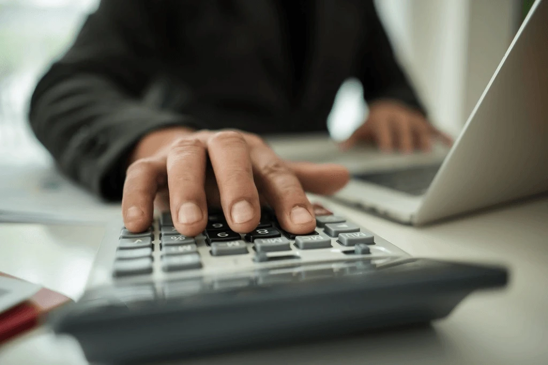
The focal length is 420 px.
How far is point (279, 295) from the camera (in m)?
0.18
